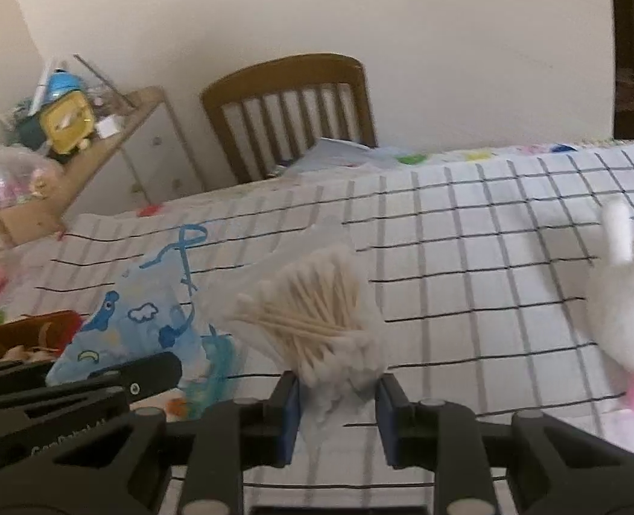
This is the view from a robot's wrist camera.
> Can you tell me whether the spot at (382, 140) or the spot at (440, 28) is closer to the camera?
spot at (440, 28)
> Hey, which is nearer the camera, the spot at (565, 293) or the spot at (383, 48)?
spot at (565, 293)
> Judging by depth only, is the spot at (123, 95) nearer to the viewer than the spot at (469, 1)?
No
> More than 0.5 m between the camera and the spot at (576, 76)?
Yes
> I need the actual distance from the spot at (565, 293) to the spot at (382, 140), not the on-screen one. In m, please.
0.997
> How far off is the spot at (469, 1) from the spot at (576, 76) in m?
0.386
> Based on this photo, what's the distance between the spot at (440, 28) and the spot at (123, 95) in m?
0.878
